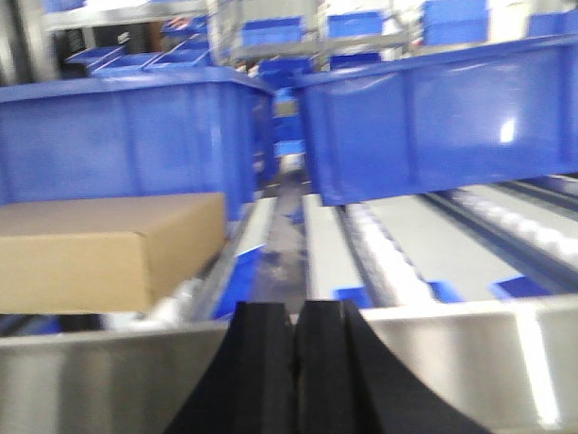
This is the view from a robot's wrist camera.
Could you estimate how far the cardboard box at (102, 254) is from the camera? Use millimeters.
301 mm
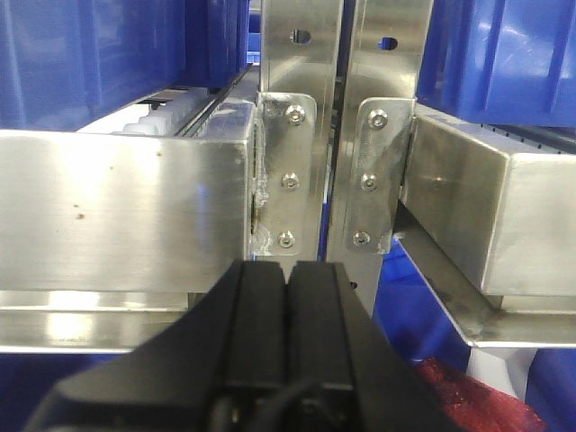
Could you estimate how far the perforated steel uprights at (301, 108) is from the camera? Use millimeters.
286 mm
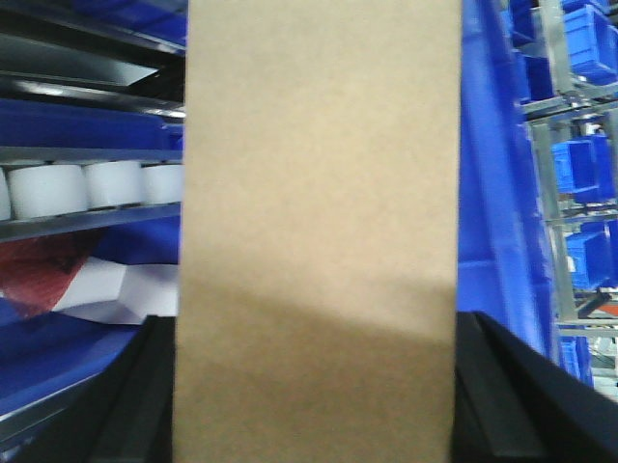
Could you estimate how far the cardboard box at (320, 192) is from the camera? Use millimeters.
87 mm
